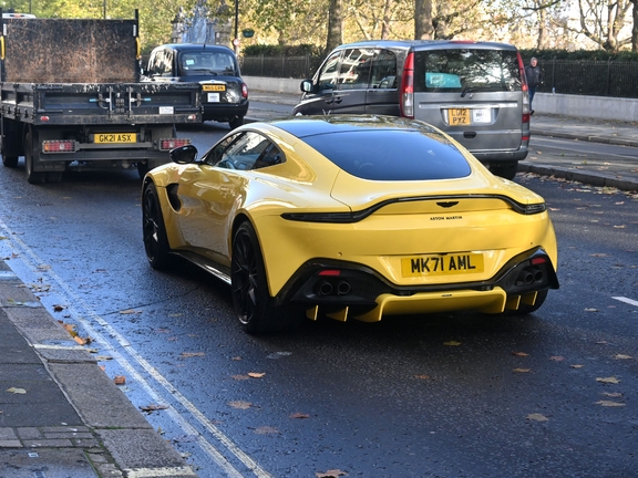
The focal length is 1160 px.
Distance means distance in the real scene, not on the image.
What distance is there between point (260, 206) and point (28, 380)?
6.64 feet

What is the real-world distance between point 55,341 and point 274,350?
1295 mm

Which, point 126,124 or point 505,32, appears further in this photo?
point 505,32

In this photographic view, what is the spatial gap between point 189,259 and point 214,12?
5579 cm

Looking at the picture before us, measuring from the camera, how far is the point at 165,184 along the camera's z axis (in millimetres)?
9497

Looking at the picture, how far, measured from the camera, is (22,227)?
40.1 feet

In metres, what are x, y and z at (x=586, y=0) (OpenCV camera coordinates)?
(11.03, -9.85, 48.03)

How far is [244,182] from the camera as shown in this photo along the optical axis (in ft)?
25.6

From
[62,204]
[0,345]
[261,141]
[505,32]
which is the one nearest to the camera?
[0,345]

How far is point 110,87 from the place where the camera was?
50.8 feet

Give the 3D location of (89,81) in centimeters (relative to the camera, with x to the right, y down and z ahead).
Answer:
(-378, -260, 1908)

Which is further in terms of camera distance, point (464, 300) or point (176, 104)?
point (176, 104)

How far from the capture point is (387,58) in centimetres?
1599

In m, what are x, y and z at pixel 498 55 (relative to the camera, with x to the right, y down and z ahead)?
(2.43, -2.48, 15.72)

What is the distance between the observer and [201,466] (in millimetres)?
4957

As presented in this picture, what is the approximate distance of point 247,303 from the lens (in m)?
7.42

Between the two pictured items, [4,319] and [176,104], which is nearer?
[4,319]

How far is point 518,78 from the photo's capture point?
15915 mm

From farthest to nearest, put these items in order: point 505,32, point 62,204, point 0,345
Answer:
1. point 505,32
2. point 62,204
3. point 0,345

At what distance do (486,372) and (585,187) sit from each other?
10.9 meters

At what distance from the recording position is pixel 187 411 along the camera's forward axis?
5.79 meters

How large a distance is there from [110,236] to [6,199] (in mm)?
3507

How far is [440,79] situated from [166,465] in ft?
37.8
